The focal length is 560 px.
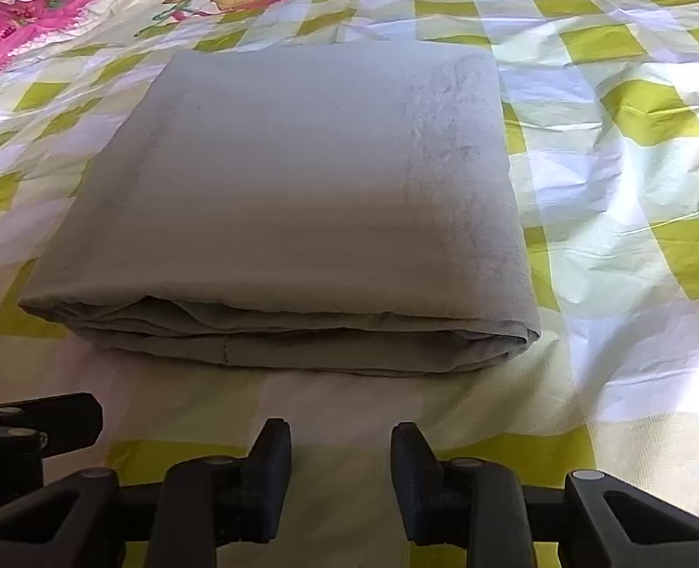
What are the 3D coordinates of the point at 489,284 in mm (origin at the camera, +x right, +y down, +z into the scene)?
(45, 0, 179)

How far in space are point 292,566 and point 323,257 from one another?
0.10 m

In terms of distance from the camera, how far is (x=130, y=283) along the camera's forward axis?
19.1 centimetres

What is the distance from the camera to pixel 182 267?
0.643ft

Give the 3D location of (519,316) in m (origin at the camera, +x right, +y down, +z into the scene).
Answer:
(0.053, 0.010, 0.171)

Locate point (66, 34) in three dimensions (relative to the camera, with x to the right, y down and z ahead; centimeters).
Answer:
(-44.8, -40.3, 75.7)

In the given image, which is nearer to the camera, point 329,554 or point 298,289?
point 329,554

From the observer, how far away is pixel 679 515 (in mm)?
70

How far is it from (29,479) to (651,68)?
38.6 centimetres

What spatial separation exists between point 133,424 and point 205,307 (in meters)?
0.05

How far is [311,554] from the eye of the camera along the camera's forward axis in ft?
0.49

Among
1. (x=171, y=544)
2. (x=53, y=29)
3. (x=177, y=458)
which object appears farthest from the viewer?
(x=53, y=29)

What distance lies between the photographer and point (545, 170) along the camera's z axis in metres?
0.26

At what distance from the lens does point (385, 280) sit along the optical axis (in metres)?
0.18

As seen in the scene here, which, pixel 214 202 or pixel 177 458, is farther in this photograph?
pixel 214 202

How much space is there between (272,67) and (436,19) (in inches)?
7.93

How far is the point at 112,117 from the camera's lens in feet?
1.34

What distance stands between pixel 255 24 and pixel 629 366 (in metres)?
0.49

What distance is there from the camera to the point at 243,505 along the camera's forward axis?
8.8 cm

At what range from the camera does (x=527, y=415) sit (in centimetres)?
16.7

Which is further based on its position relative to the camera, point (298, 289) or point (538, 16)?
point (538, 16)

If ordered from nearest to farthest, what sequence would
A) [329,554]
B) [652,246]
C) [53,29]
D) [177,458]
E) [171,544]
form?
[171,544], [329,554], [177,458], [652,246], [53,29]

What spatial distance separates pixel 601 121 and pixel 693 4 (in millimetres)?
249
